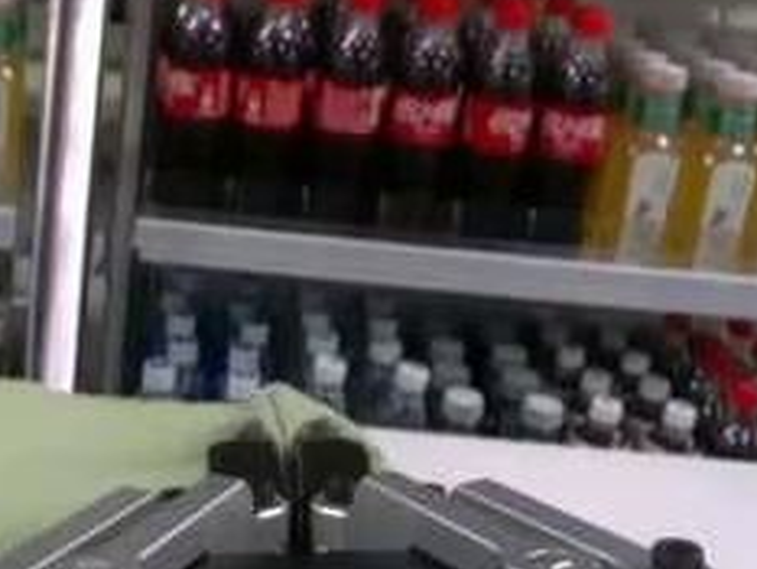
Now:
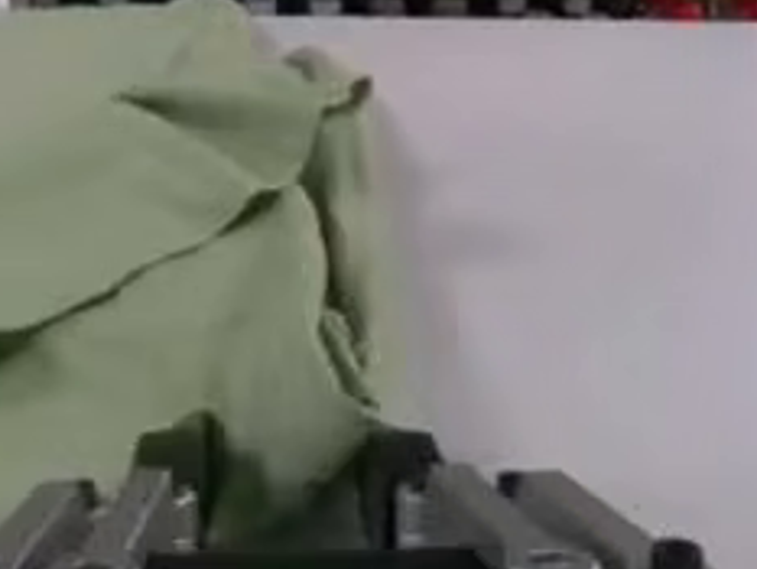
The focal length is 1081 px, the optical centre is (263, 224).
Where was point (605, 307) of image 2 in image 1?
out of view
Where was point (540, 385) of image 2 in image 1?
out of view
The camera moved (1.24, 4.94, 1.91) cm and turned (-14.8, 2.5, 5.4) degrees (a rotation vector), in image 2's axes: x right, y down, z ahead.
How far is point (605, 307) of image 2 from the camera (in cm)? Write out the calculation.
Same point in image 1: out of view, so can't triangulate
Depth by eye: about 28.8 cm
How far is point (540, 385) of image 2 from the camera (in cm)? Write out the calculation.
Same point in image 1: out of view, so can't triangulate
Depth by eye: about 25.8 cm
